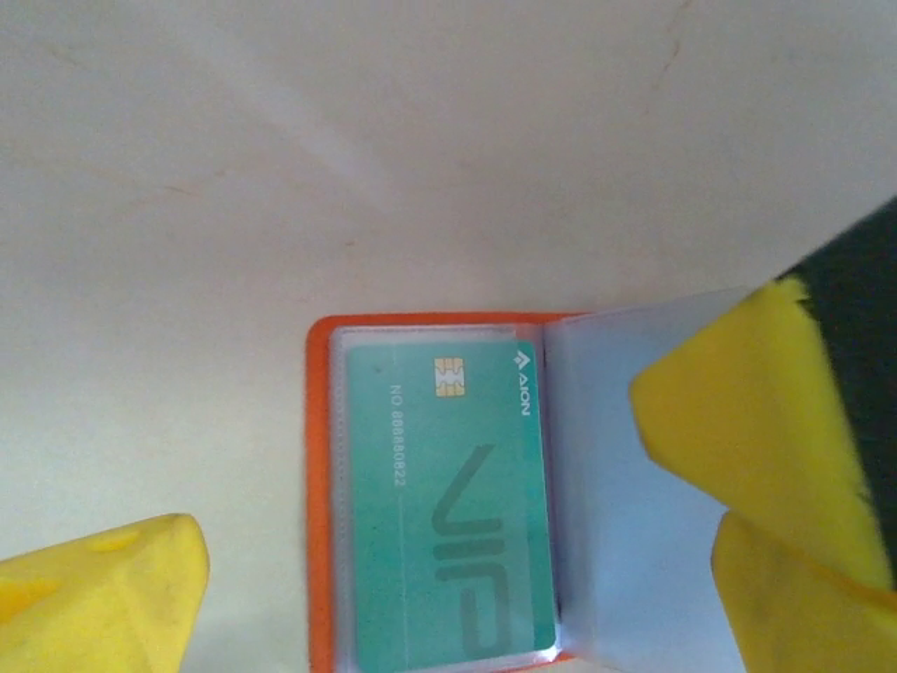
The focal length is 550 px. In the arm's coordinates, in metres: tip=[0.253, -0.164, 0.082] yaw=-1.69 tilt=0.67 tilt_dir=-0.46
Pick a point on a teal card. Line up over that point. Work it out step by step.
Teal card: pixel (453, 588)
Spot straight below the gripper: (400, 499)
Offset right in the picture ~ 0.015 m
Offset up in the picture ~ -0.024 m
Picture right, in the arm's axes = (cos(yaw), sin(yaw)) = (cos(-1.69), sin(-1.69)) = (-0.119, -0.993)
Picture up, in the arm's axes = (-sin(yaw), cos(yaw)) = (0.993, -0.119)
Move = offset right * picture right + offset up * picture up = 0.015 * (-0.119, -0.993) + (-0.024) * (0.993, -0.119) = (-0.026, -0.012) m
Goal = tip + move = (0.253, -0.164) + (-0.026, -0.012) = (0.227, -0.176) m
Distance to move = sqrt((-0.026)**2 + (-0.012)**2) = 0.029 m
Lined up before the move (within 0.02 m)? 0.029 >= 0.02, so no
